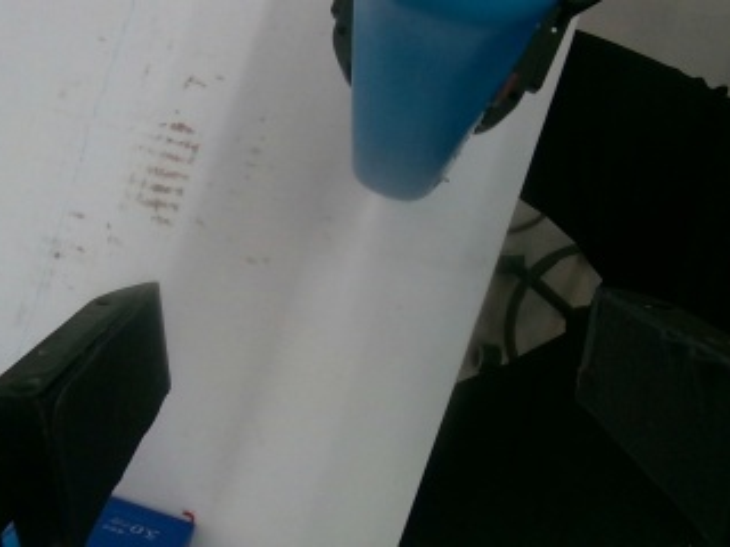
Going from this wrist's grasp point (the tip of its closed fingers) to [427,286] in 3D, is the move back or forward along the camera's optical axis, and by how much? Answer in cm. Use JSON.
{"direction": "forward", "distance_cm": 23.9}

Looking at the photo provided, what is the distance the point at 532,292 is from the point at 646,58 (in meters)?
0.560

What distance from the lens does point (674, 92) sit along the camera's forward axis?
1.534 ft

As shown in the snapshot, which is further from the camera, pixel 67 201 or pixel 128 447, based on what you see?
pixel 67 201

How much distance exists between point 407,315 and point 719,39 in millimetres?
1097

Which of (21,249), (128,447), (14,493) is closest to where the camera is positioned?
(14,493)

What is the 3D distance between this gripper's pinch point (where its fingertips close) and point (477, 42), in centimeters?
8.7

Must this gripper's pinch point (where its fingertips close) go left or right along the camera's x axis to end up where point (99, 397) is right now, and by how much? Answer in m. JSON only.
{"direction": "left", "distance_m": 0.039}

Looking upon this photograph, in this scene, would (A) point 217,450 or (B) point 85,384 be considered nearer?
(B) point 85,384

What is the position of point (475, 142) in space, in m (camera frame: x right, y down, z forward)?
(0.077, -0.092, 0.357)

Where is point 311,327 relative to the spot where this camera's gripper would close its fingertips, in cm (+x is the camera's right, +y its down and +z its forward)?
(-3.8, 3.0, 23.2)

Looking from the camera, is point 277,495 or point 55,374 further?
point 277,495

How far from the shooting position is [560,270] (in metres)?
1.002

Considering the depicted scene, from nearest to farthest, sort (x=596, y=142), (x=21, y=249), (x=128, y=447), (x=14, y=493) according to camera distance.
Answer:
1. (x=14, y=493)
2. (x=128, y=447)
3. (x=21, y=249)
4. (x=596, y=142)

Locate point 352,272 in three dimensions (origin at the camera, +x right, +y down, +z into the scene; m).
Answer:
(-0.009, -0.001, 0.349)

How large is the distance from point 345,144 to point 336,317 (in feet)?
0.399

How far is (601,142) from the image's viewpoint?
46.9cm

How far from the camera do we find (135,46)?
33.5cm

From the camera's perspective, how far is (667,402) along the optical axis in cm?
7.8

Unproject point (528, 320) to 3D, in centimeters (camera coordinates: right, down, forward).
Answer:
(31.5, 9.1, 99.3)

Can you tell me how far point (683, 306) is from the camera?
1.354 ft

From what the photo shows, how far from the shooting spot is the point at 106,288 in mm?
334

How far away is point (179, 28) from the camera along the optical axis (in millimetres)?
337

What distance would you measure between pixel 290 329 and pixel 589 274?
82.3cm

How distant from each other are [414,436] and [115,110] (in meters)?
0.312

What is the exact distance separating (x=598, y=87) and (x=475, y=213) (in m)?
0.220

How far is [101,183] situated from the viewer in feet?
1.093
